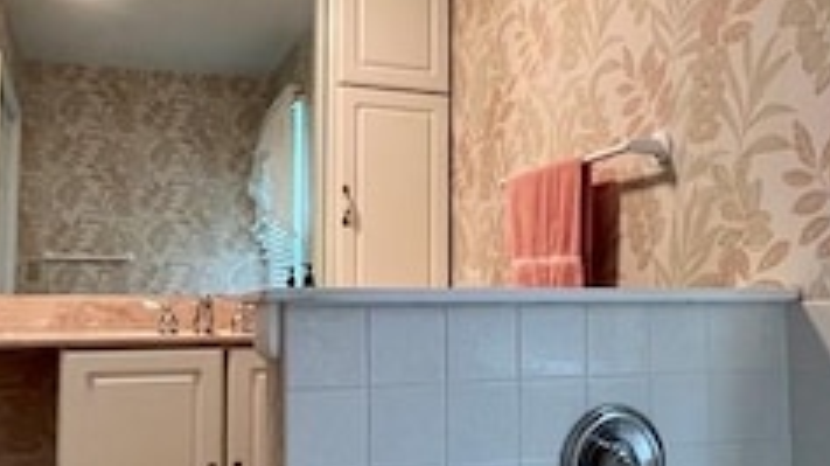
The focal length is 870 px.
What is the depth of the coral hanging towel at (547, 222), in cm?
195.2
